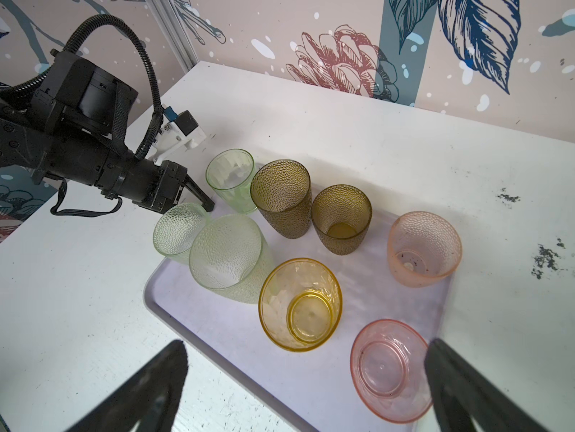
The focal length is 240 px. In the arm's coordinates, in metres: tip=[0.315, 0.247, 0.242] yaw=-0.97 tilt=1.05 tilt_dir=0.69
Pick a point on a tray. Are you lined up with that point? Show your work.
Tray: pixel (302, 384)
Going straight down, the gripper lands at: (334, 370)
Offset right in the picture ~ -0.039 m
Offset up in the picture ~ -0.013 m
Picture right, in the arm's axes = (cos(yaw), sin(yaw)) = (cos(-0.97), sin(-0.97)) = (0.565, -0.825)
Picture up, in the arm's axes = (-sin(yaw), cos(yaw)) = (0.825, 0.565)
Move = offset right * picture right + offset up * picture up = -0.039 * (0.565, -0.825) + (-0.013) * (0.825, 0.565) = (-0.033, 0.025) m
New position = tip + move = (0.315, 0.247) + (-0.033, 0.025) = (0.282, 0.272) m
Distance to move = sqrt((-0.033)**2 + 0.025**2) = 0.041 m
Lined up (within 0.02 m)? 0.041 >= 0.02, so no
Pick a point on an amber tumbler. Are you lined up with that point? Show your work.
Amber tumbler: pixel (290, 215)
Going straight down, the gripper lands at: (334, 370)
Offset right in the picture ~ -0.040 m
Offset up in the picture ~ 0.151 m
Picture right, in the arm's axes = (cos(yaw), sin(yaw)) = (cos(-0.97), sin(-0.97)) = (0.565, -0.825)
Picture up, in the arm's axes = (-sin(yaw), cos(yaw)) = (0.825, 0.565)
Move = offset right * picture right + offset up * picture up = -0.040 * (0.565, -0.825) + 0.151 * (0.825, 0.565) = (0.102, 0.118) m
New position = tip + move = (0.315, 0.247) + (0.102, 0.118) = (0.417, 0.365) m
Distance to move = sqrt(0.102**2 + 0.118**2) = 0.156 m
Lined up (within 0.02 m)? 0.156 >= 0.02, so no
